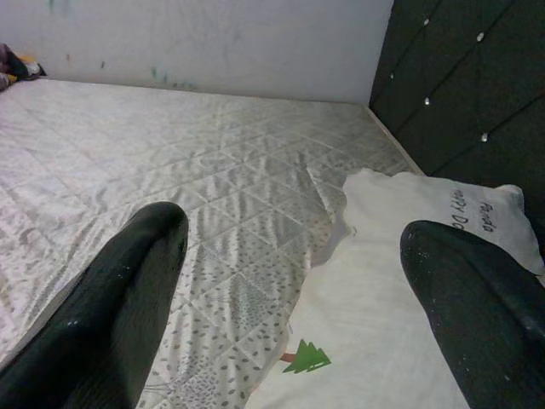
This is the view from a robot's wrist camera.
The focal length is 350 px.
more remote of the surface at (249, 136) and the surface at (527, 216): The surface at (249, 136)
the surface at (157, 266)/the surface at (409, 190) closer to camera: The surface at (157, 266)
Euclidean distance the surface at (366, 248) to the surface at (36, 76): 135.5 centimetres
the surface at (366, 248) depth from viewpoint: 46.0 centimetres
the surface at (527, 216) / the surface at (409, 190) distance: 22.2 centimetres
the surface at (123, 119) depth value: 103.6 centimetres
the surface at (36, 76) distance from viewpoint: 124.0 centimetres
